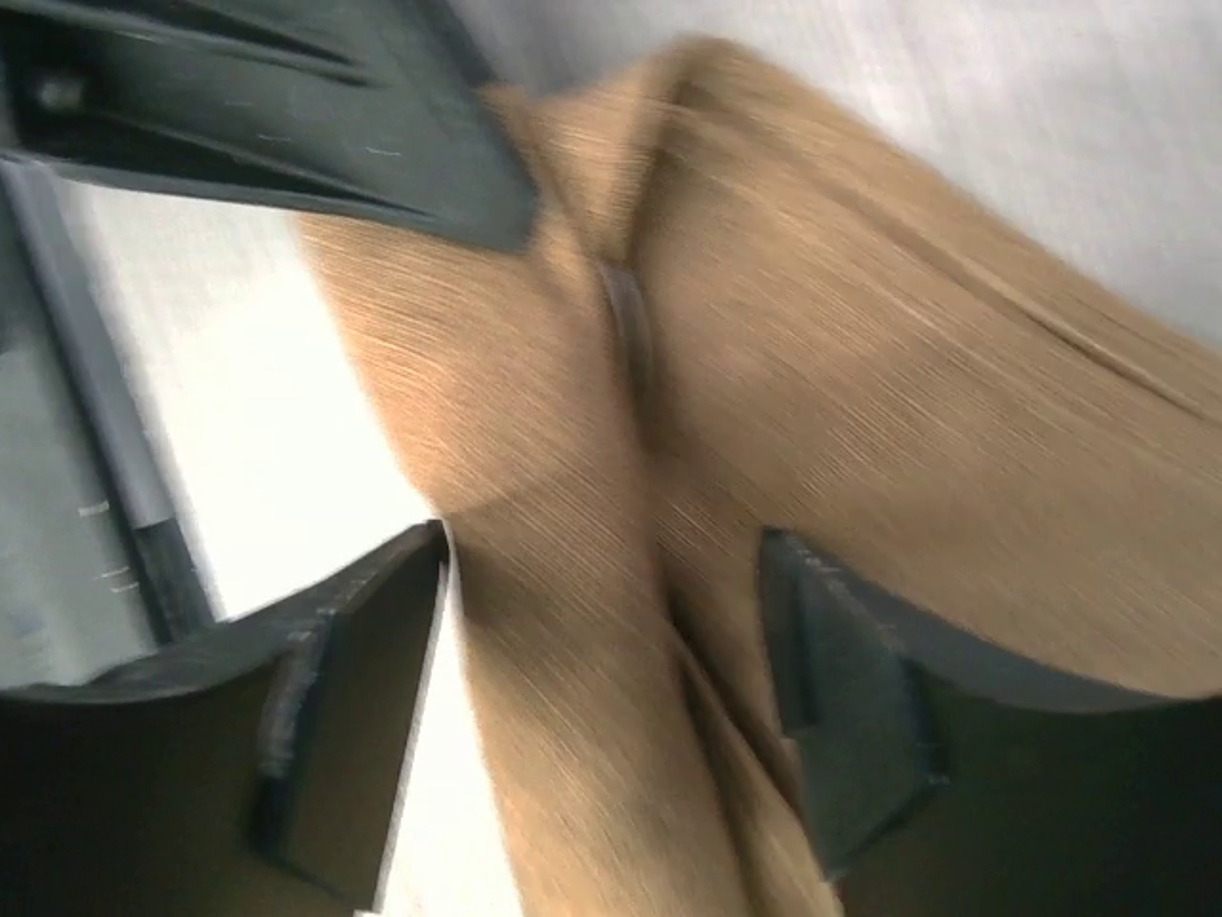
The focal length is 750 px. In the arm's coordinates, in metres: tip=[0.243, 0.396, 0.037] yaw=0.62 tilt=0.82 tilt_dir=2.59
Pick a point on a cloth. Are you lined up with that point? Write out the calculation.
Cloth: at (884, 381)
Spot straight below the gripper: (599, 547)
Offset right in the picture ≈ 0.051 m
Offset up in the picture ≈ 0.034 m
Picture right, in the arm's axes = (cos(yaw), sin(yaw)) = (cos(0.62), sin(0.62)) = (0.814, 0.581)
Picture up, in the arm's axes = (-sin(yaw), cos(yaw)) = (-0.581, 0.814)
Move = offset right × picture right + offset up × picture up = 0.051 × (0.814, 0.581) + 0.034 × (-0.581, 0.814) = (0.022, 0.057) m
Goal = tip + move = (0.243, 0.396) + (0.022, 0.057) = (0.265, 0.453) m
Distance to move = √(0.022² + 0.057²) = 0.061 m
Lined up (within 0.02 m)? 0.061 ≥ 0.02, so no
